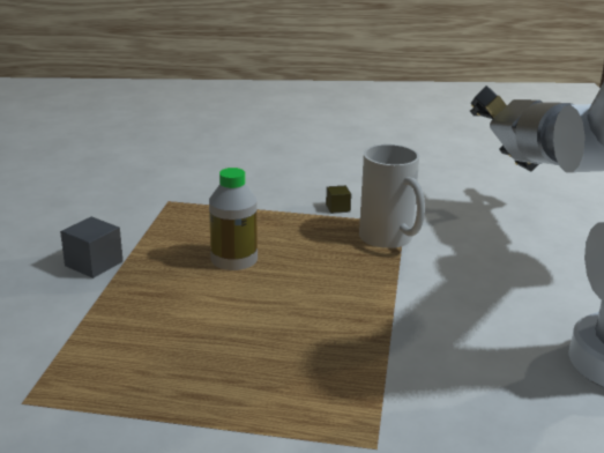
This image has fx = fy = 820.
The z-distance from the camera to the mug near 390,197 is 100.2 cm.
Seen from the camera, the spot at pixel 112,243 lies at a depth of 96.8 cm.
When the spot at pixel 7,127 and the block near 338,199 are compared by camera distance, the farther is the spot at pixel 7,127.
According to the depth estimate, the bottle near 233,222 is 95.0 cm from the camera.
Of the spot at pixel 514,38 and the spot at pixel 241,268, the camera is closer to the spot at pixel 241,268.
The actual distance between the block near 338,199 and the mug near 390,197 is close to 12.4 cm.
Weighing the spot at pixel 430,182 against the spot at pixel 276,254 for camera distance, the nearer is the spot at pixel 276,254.
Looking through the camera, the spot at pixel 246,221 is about 95.6 cm away.
